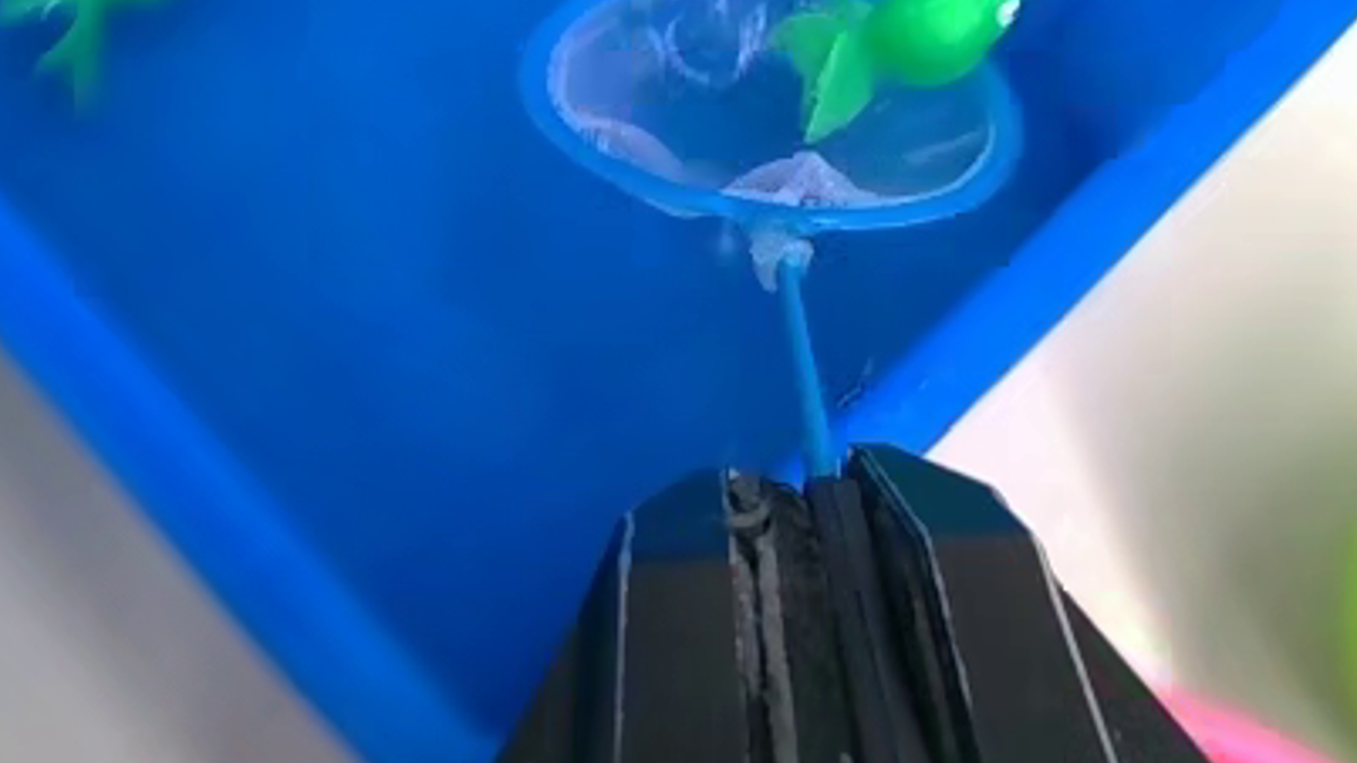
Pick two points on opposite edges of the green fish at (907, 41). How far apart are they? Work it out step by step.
True size ~ 3.4 cm
Edges: (804, 78), (1020, 1)
Size in the image = sqrt((1020 - 804)**2 + (78 - 1)**2) = 229 px
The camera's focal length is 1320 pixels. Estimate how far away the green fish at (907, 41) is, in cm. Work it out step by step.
Depth = focal length * true size / size in the image = 1320 * 3.4 / 229 = 19.6 cm
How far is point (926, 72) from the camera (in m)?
0.193
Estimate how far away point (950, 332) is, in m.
0.151
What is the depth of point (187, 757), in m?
0.182
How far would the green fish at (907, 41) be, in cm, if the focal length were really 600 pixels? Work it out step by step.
Depth = focal length * true size / size in the image = 600 * 3.4 / 229 = 8.9 cm
